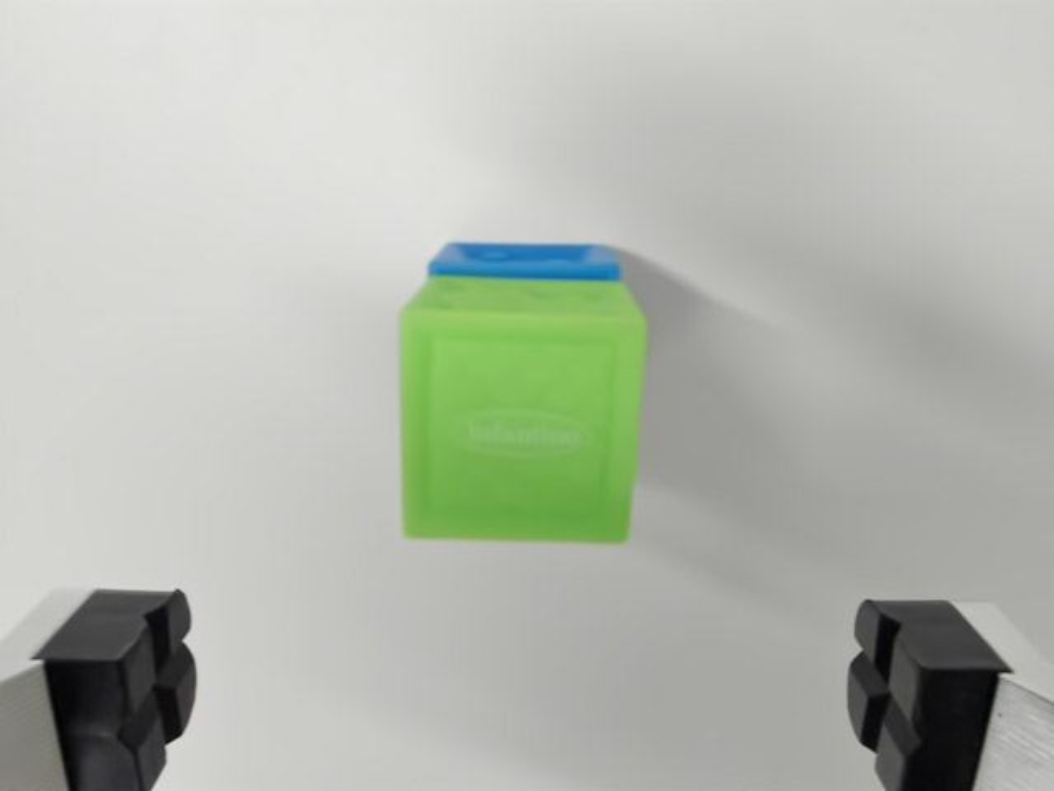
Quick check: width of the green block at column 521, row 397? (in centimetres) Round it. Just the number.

5

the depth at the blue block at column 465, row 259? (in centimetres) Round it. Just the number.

24

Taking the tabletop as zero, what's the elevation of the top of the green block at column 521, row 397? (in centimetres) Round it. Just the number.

11

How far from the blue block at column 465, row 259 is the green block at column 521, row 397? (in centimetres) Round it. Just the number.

7

